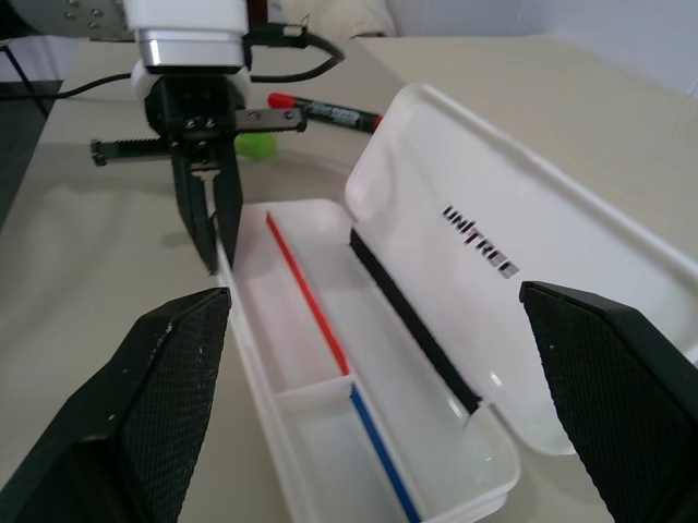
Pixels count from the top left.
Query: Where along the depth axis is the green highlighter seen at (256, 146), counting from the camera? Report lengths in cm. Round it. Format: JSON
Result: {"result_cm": 35}
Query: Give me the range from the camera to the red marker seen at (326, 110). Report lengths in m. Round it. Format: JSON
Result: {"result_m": 0.41}
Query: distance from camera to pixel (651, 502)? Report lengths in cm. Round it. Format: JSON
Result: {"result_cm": 6}
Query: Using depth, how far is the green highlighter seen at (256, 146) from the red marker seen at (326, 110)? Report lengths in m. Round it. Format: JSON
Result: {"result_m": 0.10}
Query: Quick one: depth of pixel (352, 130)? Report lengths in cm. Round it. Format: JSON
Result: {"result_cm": 41}
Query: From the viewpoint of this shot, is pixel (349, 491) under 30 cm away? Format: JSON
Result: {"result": true}
